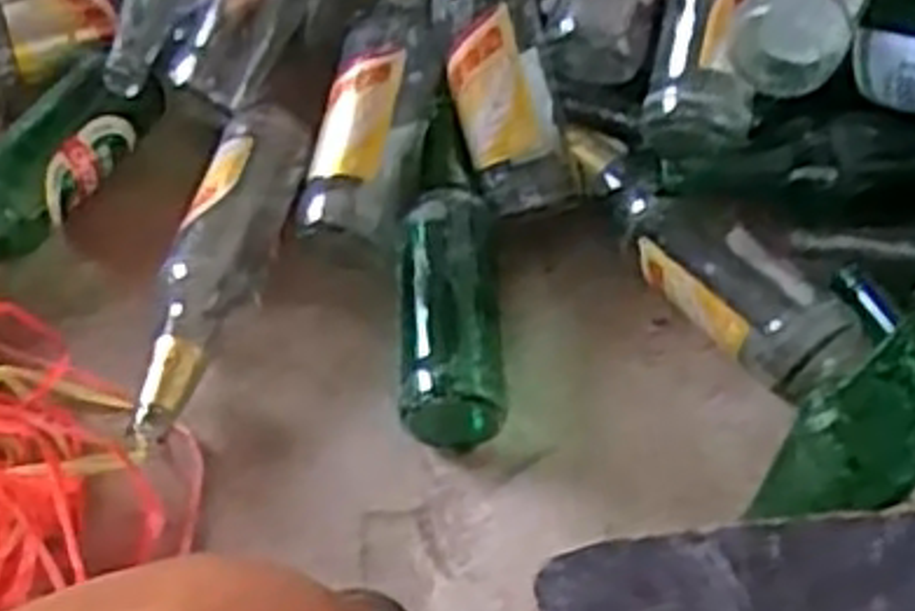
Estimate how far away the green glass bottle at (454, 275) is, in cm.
88.8
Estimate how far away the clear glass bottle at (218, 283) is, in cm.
88.2
